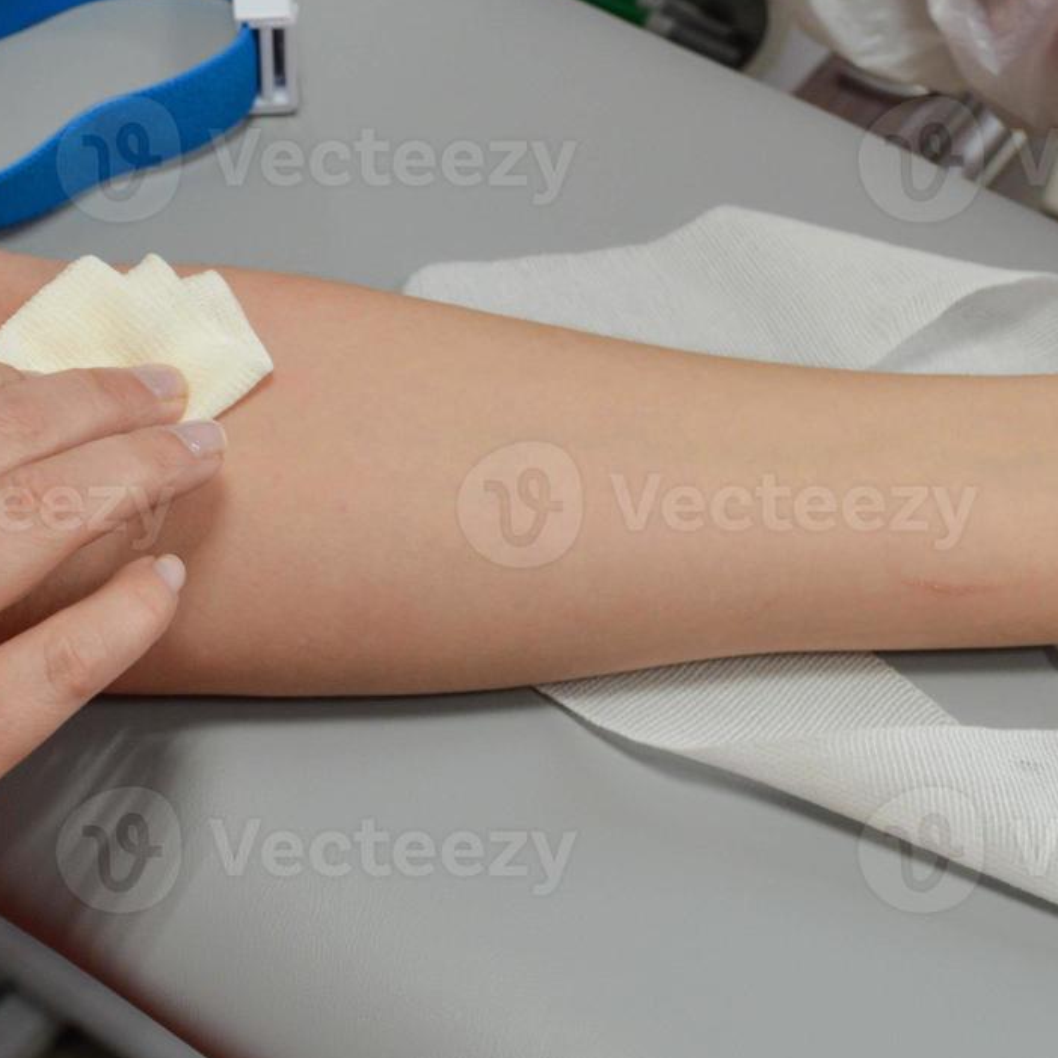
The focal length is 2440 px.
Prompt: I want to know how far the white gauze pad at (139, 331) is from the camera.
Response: Close to 431 millimeters.

